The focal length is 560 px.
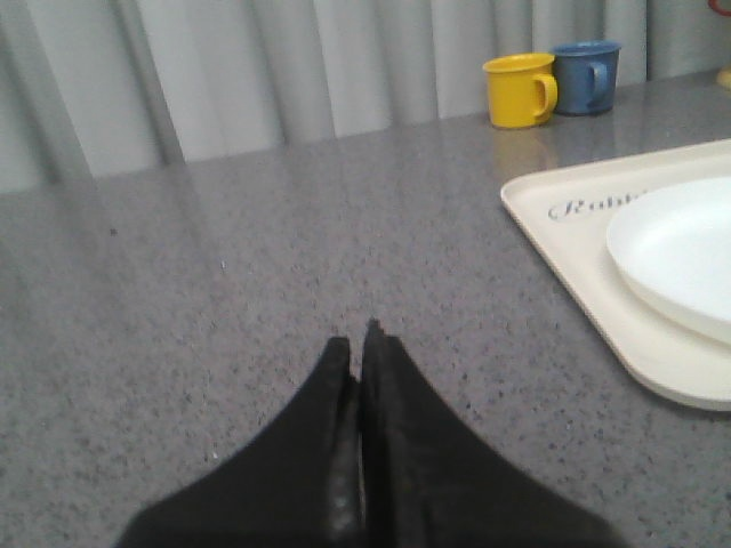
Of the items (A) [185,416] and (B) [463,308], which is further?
(B) [463,308]

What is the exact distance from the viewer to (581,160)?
0.504m

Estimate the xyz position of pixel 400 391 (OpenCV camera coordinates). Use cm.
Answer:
(0.6, 2.3, 9.2)

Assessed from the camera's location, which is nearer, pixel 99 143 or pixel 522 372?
pixel 522 372

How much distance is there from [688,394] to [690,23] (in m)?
0.630

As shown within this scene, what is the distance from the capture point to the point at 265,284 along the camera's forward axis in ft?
1.284

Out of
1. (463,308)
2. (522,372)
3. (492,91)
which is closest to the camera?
(522,372)

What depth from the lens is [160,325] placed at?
0.365 meters

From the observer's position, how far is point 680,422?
230 millimetres

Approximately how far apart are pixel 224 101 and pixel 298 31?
4.80 inches

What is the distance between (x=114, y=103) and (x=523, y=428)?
62.4 cm

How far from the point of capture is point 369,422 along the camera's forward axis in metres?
0.100

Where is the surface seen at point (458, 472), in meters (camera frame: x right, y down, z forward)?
(0.011, 0.027, 0.068)

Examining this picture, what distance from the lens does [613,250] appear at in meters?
0.322

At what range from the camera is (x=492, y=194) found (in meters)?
0.467

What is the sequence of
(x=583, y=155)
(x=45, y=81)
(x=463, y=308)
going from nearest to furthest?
1. (x=463, y=308)
2. (x=583, y=155)
3. (x=45, y=81)

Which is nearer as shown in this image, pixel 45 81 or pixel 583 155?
pixel 583 155

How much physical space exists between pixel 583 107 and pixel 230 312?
454mm

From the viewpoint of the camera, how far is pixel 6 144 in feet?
2.238

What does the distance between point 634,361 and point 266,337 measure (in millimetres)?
196

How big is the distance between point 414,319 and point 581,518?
0.875 ft

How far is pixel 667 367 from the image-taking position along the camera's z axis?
25.7 centimetres

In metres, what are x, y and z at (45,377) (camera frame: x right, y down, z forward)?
(-0.190, 0.076, 0.334)
